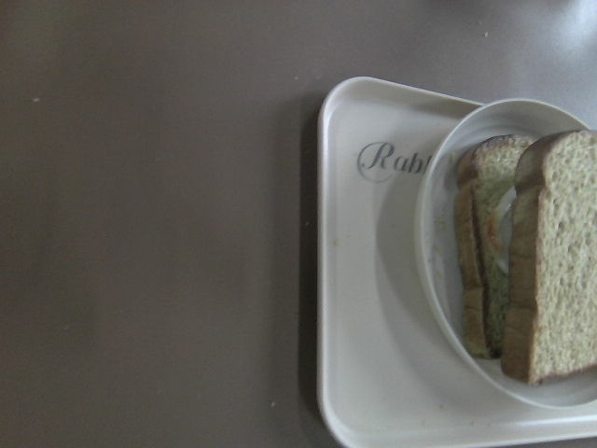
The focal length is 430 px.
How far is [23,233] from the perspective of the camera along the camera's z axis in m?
0.193

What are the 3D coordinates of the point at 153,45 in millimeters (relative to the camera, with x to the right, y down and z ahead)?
(-77, -95, 228)

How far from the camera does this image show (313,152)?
253 mm

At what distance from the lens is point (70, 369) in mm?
193

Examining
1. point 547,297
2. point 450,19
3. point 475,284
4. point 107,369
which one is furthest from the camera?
point 450,19

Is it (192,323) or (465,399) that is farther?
(465,399)

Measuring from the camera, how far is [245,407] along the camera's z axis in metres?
0.220

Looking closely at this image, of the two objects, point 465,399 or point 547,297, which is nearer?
point 547,297

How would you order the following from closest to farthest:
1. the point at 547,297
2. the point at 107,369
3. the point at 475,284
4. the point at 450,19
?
the point at 107,369
the point at 547,297
the point at 475,284
the point at 450,19

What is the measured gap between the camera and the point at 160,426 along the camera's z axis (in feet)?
0.672

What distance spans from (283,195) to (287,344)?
3.20 inches

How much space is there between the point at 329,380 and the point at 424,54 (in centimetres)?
22.6

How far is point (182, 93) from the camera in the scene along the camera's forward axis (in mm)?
231

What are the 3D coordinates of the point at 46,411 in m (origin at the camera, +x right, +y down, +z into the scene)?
(-0.109, 0.080, 0.187)

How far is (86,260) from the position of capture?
0.661 feet

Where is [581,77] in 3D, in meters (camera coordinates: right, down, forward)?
(0.235, -0.124, 0.358)

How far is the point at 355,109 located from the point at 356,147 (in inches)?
0.97

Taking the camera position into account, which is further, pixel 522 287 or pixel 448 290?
pixel 448 290

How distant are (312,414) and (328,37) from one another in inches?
8.73

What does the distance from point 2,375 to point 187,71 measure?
0.553 feet

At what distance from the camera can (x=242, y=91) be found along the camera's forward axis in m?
0.244

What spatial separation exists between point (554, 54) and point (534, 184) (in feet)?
0.589

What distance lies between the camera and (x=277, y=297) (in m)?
0.234
